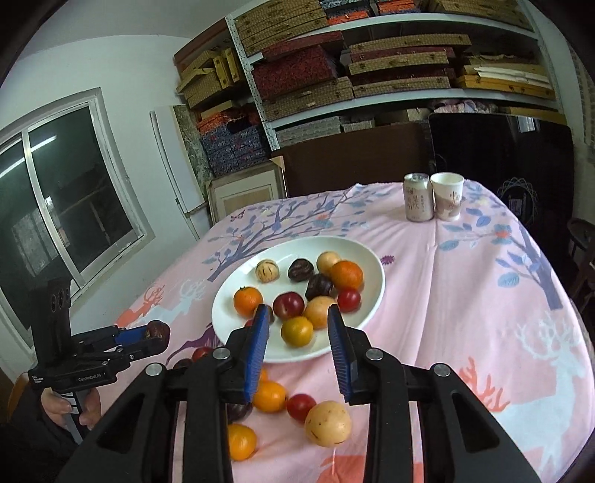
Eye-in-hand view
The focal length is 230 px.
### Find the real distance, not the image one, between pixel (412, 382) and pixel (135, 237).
~1627 mm

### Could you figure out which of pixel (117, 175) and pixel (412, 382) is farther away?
pixel (117, 175)

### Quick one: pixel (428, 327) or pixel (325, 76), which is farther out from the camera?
pixel (325, 76)

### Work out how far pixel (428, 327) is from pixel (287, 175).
~1270 mm

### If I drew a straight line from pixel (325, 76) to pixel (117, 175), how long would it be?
~1364 mm

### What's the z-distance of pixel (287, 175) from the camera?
~1343 mm

